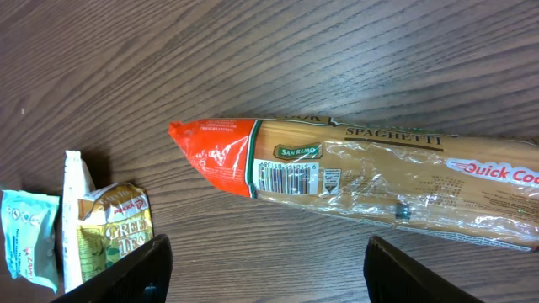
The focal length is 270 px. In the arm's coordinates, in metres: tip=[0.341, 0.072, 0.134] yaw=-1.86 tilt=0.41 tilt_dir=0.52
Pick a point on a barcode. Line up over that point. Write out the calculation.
Barcode: at (287, 177)
Where the gripper would land: (308, 183)
Offset right in the image ≈ -0.013 m
Offset up in the image ≈ 0.005 m
Image right, in the arm's axes = (cos(yaw), sin(yaw)) = (cos(-1.86), sin(-1.86)) = (-0.285, -0.958)
Image up, in the arm's axes = (-sin(yaw), cos(yaw)) = (0.958, -0.285)
Move = offset right × image right + offset up × image up = -0.013 × (-0.285, -0.958) + 0.005 × (0.958, -0.285) = (0.008, 0.011) m
Target = tip + move = (0.341, 0.072) + (0.008, 0.011) = (0.349, 0.083) m
Distance to move = √(0.008² + 0.011²) = 0.014 m
Lined up to begin with (within 0.02 m)? 0.014 < 0.02, so yes
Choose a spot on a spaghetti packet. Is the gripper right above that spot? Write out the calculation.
Spaghetti packet: at (361, 186)
Where the gripper would land: (308, 183)
Offset right in the image ≈ 0.033 m
Offset up in the image ≈ 0.000 m
Image right, in the arm's axes = (cos(yaw), sin(yaw)) = (cos(-1.86), sin(-1.86)) = (-0.285, -0.958)
Image up, in the arm's axes = (-sin(yaw), cos(yaw)) = (0.958, -0.285)
Move = offset right × image right + offset up × image up = 0.033 × (-0.285, -0.958) + 0.000 × (0.958, -0.285) = (-0.009, -0.032) m
Target = tip + move = (0.341, 0.072) + (-0.009, -0.032) = (0.332, 0.040) m
Distance to move = √((-0.009)² + (-0.032)²) = 0.033 m
Lined up (within 0.02 m)? 0.033 ≥ 0.02, so no
